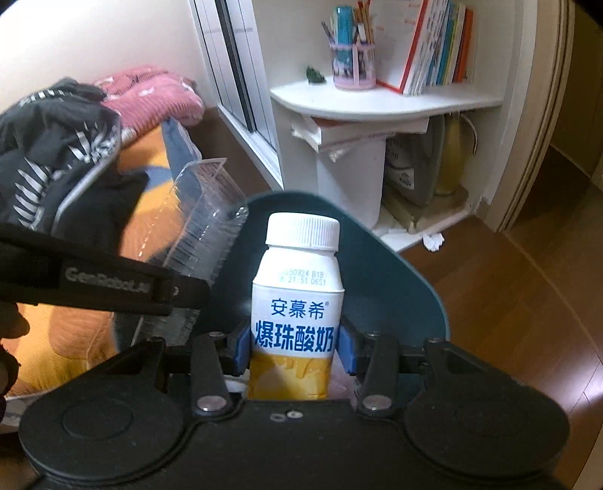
> How much greater is the camera distance to the white corner shelf at pixel (384, 102) than to the spot at (328, 264)?
approximately 13.2 in
> How far away does the spot at (423, 89) sit from the point where this was shot?
approximately 19.4 in
> Let me know the depth of the white yogurt bottle at pixel (298, 294).
approximately 4.5 in
> Guess how far the wooden floor at pixel (509, 302) is from the lens.
approximately 23.9 in
> In this photo, does the spot at (244, 104) lie less than 20 in from the point the shot was taken from? Write 1 for yes and 0 for no.
0
> i need the depth for the spot at (102, 77)
approximately 39.9 in
